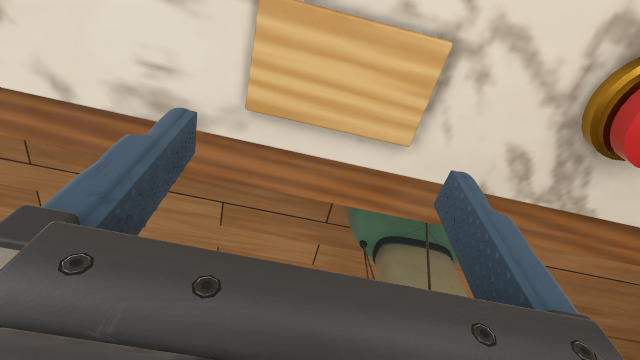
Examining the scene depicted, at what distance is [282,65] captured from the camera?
0.779ft

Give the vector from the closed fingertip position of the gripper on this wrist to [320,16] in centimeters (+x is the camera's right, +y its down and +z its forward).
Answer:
(-0.1, -9.6, 6.8)

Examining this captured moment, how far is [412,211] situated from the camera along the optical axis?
12.80 inches

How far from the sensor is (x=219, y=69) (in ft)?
0.813

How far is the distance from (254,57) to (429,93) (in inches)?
4.93

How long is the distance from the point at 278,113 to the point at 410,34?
4.15 inches

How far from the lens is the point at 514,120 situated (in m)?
0.264

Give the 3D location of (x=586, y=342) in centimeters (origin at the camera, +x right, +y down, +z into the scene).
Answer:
(5.2, 3.2, 6.8)

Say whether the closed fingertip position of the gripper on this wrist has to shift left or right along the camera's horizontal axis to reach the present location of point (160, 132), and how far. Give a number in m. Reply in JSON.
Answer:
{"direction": "left", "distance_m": 0.057}

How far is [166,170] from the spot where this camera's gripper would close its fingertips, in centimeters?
6.5

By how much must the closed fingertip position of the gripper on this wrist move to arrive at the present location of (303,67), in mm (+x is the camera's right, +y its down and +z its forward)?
(-13, -69, 86)

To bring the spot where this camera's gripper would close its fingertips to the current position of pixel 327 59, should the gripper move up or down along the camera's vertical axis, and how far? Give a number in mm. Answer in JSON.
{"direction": "up", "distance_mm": 74}

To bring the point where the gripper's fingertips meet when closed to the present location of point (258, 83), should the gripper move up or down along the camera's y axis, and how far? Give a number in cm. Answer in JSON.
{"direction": "up", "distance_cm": 6.0}

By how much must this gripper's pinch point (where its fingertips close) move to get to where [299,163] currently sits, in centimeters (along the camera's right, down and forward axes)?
(-2.0, -0.6, 14.7)

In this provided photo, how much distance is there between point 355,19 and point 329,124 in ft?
0.243

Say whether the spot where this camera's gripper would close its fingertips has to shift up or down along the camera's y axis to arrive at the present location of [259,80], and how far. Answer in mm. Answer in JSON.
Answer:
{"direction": "up", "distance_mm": 62}

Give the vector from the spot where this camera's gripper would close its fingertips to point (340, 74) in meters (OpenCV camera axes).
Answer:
(0.012, -0.065, 0.088)

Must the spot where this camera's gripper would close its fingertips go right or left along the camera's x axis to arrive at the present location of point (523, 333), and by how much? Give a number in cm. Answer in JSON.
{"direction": "right", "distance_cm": 3.7}

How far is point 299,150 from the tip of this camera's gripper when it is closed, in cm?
13.1

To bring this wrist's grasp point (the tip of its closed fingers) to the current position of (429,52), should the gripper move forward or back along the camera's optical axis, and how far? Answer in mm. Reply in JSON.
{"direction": "forward", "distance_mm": 79}
